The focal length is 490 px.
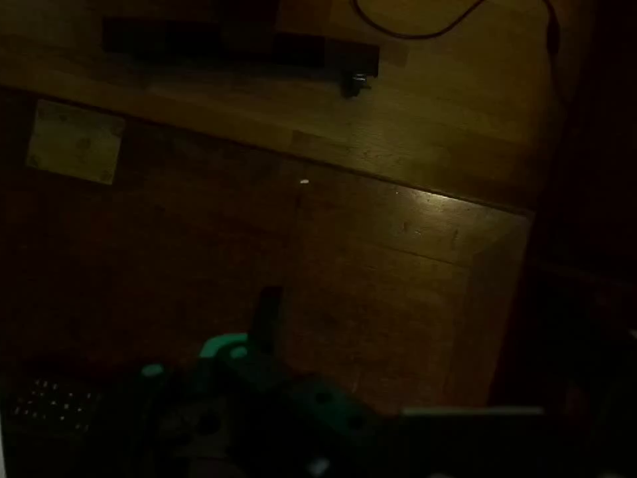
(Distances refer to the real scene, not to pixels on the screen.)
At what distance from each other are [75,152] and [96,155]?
19 mm

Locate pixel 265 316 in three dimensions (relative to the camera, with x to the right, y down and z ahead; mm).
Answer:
(-15, 21, 135)

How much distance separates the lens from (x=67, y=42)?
0.677 metres

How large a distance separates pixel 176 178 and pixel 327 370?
255 millimetres

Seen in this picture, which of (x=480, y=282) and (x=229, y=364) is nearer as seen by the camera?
(x=229, y=364)

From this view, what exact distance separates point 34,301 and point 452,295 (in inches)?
16.90

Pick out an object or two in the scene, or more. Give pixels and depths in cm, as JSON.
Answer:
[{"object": "pale card", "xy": [76, 142], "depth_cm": 46.7}, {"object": "remote", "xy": [55, 405], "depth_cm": 48.2}]

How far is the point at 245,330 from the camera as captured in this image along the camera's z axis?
1.674ft

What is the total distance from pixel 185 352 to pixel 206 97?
378 mm

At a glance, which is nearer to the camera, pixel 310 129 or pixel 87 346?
pixel 87 346

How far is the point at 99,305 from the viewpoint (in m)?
0.490

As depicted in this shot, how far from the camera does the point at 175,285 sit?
49.6 centimetres

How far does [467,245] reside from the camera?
528 millimetres

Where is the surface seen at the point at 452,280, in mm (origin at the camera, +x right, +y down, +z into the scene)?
(147, 46, 531)

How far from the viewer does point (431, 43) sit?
0.733 meters

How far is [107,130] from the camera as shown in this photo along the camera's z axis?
46.9cm

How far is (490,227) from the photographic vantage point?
528 millimetres

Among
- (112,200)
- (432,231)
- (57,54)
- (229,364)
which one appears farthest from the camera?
(57,54)
